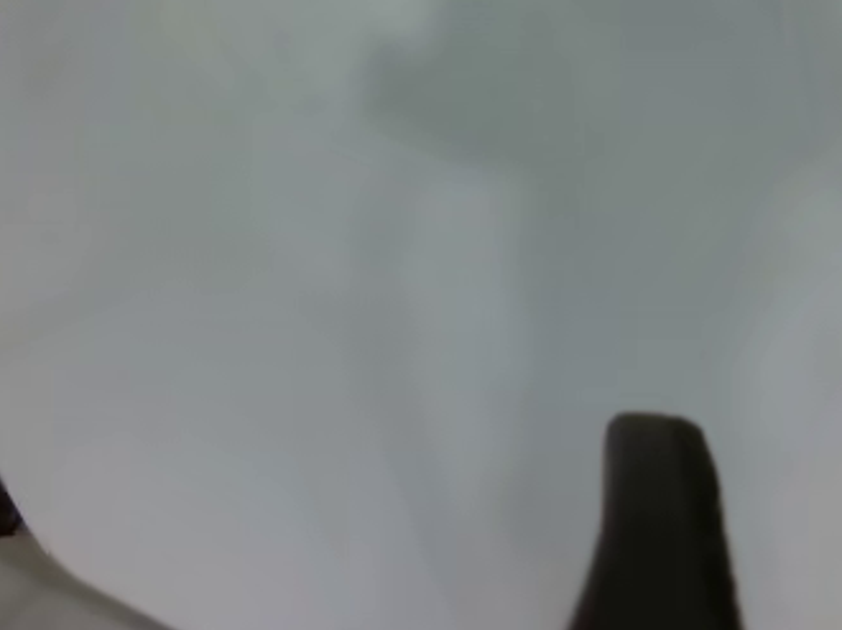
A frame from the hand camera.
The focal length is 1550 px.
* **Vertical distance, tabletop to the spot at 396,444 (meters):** 0.000
